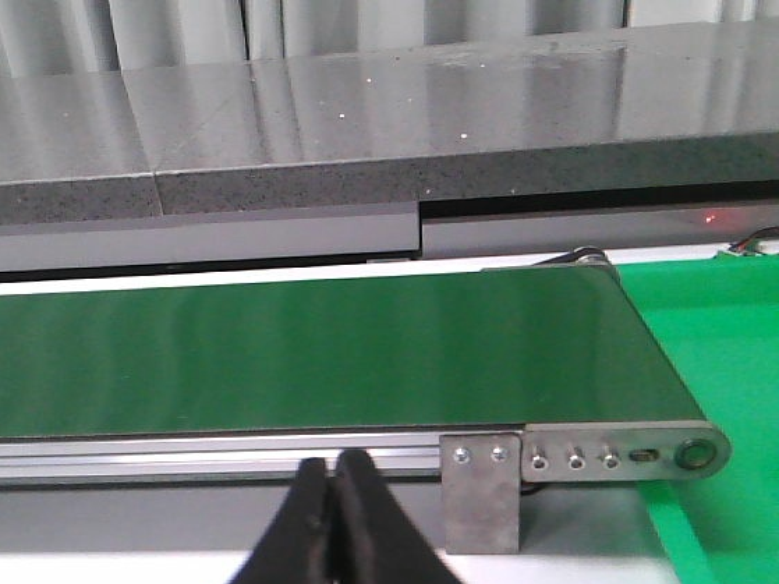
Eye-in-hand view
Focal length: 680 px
Lateral offset, tool tip to the green tray at x=710, y=310 in centimetres? Count left as positive. Answer: -25.7
How far is it, along the gripper's heading, from the fingertips to the green tray at x=710, y=310 in centimetres? Answer: 33.8
